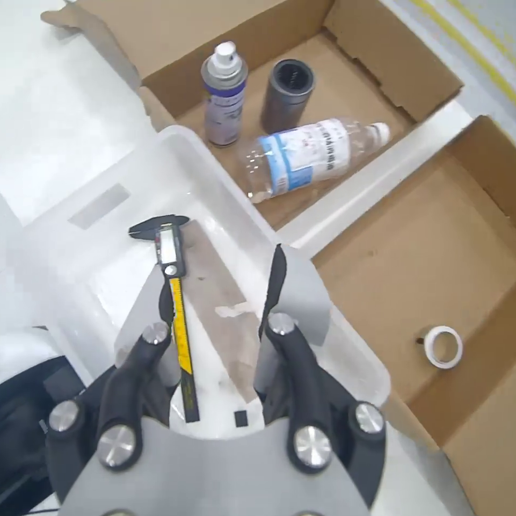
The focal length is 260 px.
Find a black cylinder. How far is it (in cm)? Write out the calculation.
Pixel: (288, 91)
Edges: (265, 93), (307, 102)
Span in pixels = √((307 − 265)² + (102 − 93)²) = 43 px
Actual span ≈ 4.8 cm
Distance = focal length × actual span ÷ span in pixels = 260 × 4.8 ÷ 43 = 29.0 cm
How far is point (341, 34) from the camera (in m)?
0.34
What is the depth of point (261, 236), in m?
0.23
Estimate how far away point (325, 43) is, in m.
0.36
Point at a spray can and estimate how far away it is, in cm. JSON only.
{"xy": [223, 91], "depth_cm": 24.2}
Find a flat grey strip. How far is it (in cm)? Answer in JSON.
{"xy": [220, 317], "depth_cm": 29.9}
